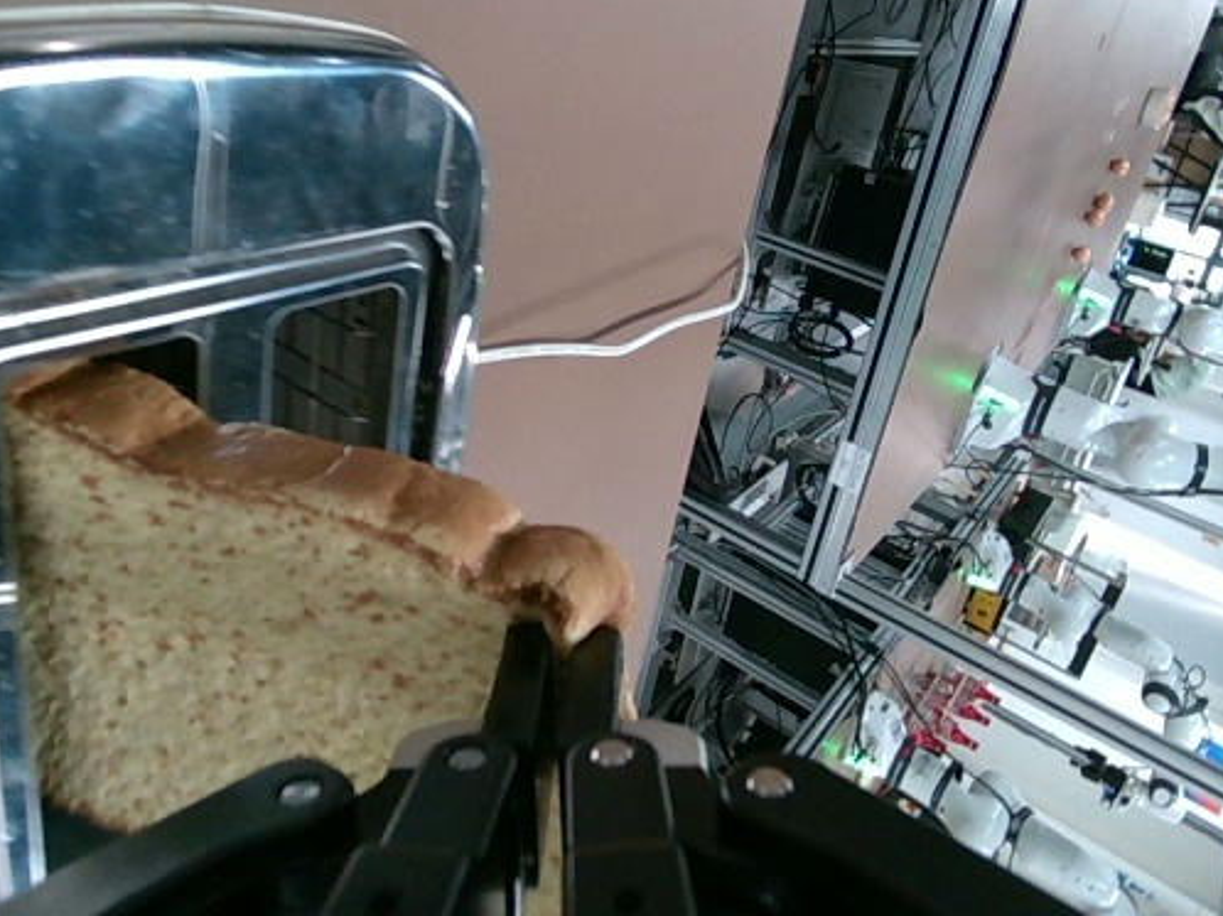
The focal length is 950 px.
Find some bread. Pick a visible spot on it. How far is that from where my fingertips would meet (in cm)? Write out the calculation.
Where the fingertips would meet: pixel (562, 676), depth ≈ 16.4 cm
Bread: pixel (251, 595), depth ≈ 16.9 cm
Forward = object depth − fingertip depth = 16.9 − 16.4 = 0.5 cm
Right of the fingertips ≈ -5.6 cm
Down from the fingertips ≈ -1.2 cm
Straight-line distance = √(forward² + right² + down²) = √(0.5² + (-5.6)² + (-1.2)²) = 5.7 cm
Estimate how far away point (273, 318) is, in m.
0.19
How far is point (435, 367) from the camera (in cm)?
23.8
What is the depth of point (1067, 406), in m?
1.99
